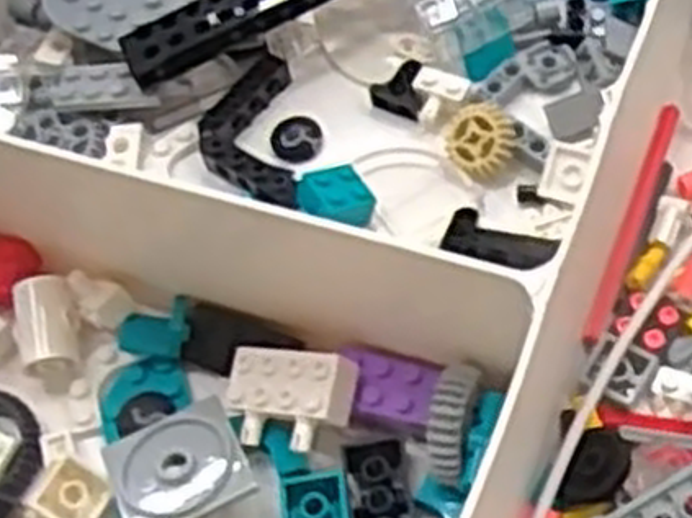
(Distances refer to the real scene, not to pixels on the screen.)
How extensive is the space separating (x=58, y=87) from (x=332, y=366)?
0.452 feet

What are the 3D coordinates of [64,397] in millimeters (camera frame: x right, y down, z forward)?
(-74, 37, 335)

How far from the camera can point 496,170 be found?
13.60 inches

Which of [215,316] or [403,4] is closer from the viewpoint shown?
[215,316]

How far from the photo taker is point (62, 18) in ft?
1.27

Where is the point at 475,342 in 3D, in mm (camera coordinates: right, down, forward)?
(30, 20, 288)

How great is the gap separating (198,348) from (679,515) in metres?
0.13

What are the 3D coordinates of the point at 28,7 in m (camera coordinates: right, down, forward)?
(-0.100, -0.080, 0.401)

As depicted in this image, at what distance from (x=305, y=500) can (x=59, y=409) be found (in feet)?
0.25

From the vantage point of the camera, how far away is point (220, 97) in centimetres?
37.5

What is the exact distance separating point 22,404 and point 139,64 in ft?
0.34

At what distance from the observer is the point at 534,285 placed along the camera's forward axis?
0.828 feet

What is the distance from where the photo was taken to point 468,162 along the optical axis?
0.34 m

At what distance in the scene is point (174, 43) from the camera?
1.190 feet

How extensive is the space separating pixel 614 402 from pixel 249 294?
98 mm

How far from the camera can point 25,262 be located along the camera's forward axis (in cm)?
34.8

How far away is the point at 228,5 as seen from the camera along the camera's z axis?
0.37m

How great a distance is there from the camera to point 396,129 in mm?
363

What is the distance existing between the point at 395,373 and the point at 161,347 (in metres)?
0.07
